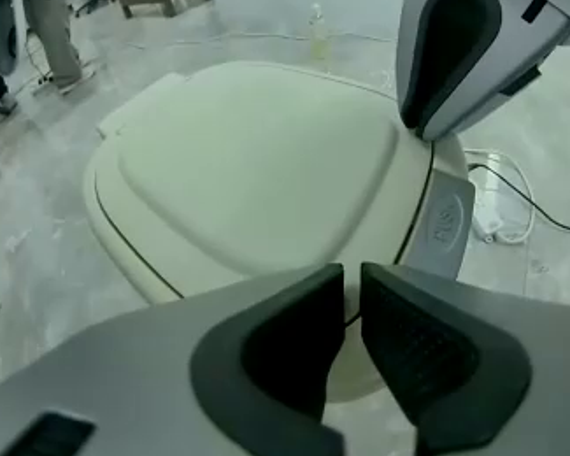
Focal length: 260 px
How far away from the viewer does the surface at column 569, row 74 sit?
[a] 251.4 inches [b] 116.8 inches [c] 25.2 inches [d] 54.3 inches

c

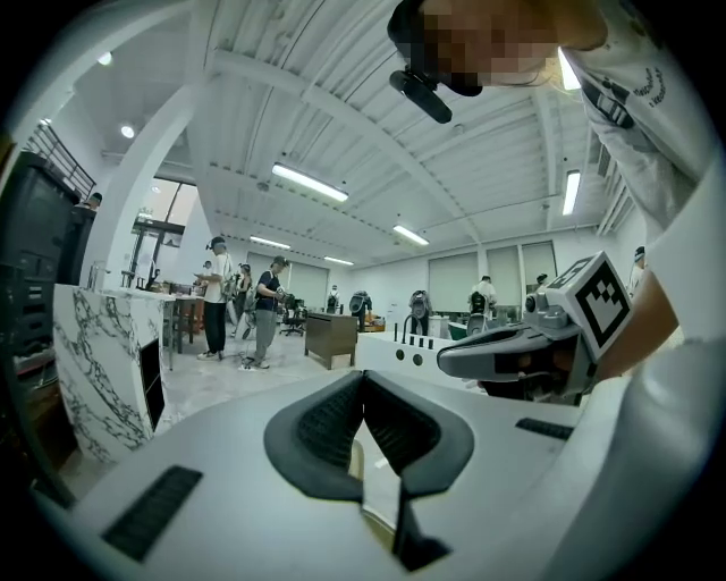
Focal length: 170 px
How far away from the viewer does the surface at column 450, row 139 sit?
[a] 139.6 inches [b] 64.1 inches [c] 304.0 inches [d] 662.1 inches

b

